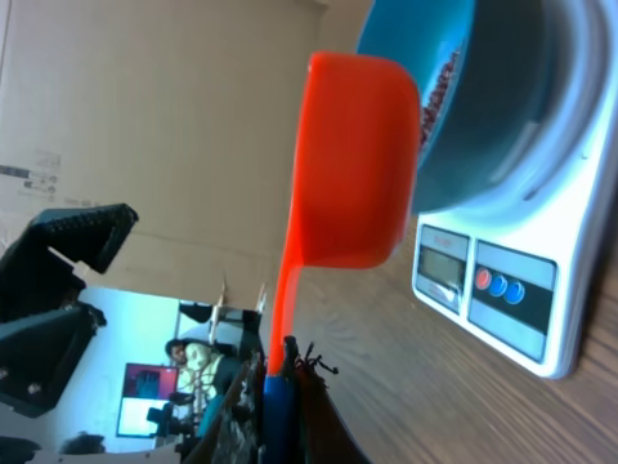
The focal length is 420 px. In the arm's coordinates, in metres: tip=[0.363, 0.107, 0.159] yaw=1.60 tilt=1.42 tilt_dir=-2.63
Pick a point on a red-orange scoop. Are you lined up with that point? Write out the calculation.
Red-orange scoop: pixel (358, 142)
Spot straight below the gripper: right of the picture
Offset right in the picture ≈ 0.033 m, after correcting for the viewing angle (in raw pixels, the point is left of the landing spot)
Offset up in the picture ≈ 0.047 m
Picture right, in the arm's axes = (cos(yaw), sin(yaw)) = (cos(1.60), sin(1.60)) = (-0.029, 1.000)
Picture up, in the arm's axes = (-sin(yaw), cos(yaw)) = (-1.000, -0.029)
Move = offset right · picture right + offset up · picture up = 0.033 · (-0.029, 1.000) + 0.047 · (-1.000, -0.029) = (-0.048, 0.032) m
Goal = tip + move = (0.363, 0.107) + (-0.048, 0.032) = (0.315, 0.139) m
Distance to move = √((-0.048)² + 0.032²) = 0.058 m
Lined up (within 0.02 m)? 0.058 ≥ 0.02, so no
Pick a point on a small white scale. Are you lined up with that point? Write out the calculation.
Small white scale: pixel (506, 251)
Spot straight below the gripper: right of the picture
Offset right in the picture ≈ -0.062 m
Offset up in the picture ≈ 0.108 m
Picture right, in the arm's axes = (cos(yaw), sin(yaw)) = (cos(1.60), sin(1.60)) = (-0.029, 1.000)
Picture up, in the arm's axes = (-sin(yaw), cos(yaw)) = (-1.000, -0.029)
Move = offset right · picture right + offset up · picture up = -0.062 · (-0.029, 1.000) + 0.108 · (-1.000, -0.029) = (-0.106, -0.065) m
Goal = tip + move = (0.363, 0.107) + (-0.106, -0.065) = (0.257, 0.042) m
Distance to move = √((-0.106)² + (-0.065)²) = 0.124 m
Lined up (within 0.02 m)? 0.124 ≥ 0.02, so no
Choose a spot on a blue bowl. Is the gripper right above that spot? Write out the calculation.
Blue bowl: pixel (415, 31)
Spot straight below the gripper: right of the picture
Offset right in the picture ≈ -0.027 m
Offset up in the picture ≈ 0.265 m
Picture right, in the arm's axes = (cos(yaw), sin(yaw)) = (cos(1.60), sin(1.60)) = (-0.029, 1.000)
Picture up, in the arm's axes = (-sin(yaw), cos(yaw)) = (-1.000, -0.029)
Move = offset right · picture right + offset up · picture up = -0.027 · (-0.029, 1.000) + 0.265 · (-1.000, -0.029) = (-0.264, -0.035) m
Goal = tip + move = (0.363, 0.107) + (-0.264, -0.035) = (0.099, 0.072) m
Distance to move = √((-0.264)² + (-0.035)²) = 0.266 m
Lined up (within 0.02 m)? 0.266 ≥ 0.02, so no
